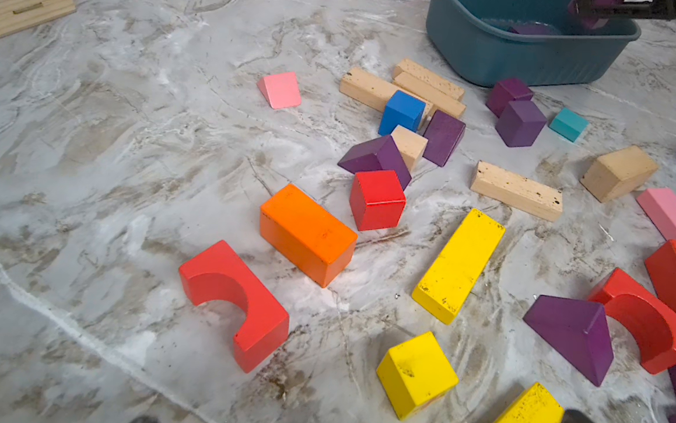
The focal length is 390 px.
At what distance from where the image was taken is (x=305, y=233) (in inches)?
9.15

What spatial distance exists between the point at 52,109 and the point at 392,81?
0.287m

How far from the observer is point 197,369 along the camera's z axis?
0.206 metres

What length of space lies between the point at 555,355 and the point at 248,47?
0.360m

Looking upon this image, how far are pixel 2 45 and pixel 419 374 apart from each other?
396mm

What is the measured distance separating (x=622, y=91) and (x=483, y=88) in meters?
0.208

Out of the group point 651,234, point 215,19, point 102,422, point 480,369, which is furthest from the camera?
point 215,19

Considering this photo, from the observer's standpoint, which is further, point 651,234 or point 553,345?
point 651,234

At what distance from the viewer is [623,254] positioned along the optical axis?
304mm

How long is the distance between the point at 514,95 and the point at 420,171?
0.136 m

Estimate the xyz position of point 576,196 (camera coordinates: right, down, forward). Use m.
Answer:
(0.214, -0.012, 0.337)

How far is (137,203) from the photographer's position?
0.859ft

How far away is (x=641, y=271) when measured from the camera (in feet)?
0.975

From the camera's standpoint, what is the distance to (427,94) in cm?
37.3

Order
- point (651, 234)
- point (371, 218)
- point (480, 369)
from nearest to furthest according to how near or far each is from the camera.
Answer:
point (480, 369)
point (371, 218)
point (651, 234)

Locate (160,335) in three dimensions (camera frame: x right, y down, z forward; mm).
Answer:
(-92, 61, 213)

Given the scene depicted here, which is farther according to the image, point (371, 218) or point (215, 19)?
point (215, 19)

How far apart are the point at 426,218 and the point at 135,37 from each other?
1.002 ft

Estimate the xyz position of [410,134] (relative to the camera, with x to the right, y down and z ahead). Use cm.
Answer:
(6.2, -6.0, 32.3)

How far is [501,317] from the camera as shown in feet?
0.824

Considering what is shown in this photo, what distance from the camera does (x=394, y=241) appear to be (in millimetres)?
275

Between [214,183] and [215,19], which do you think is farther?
[215,19]

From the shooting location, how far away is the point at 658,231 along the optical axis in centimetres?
32.8
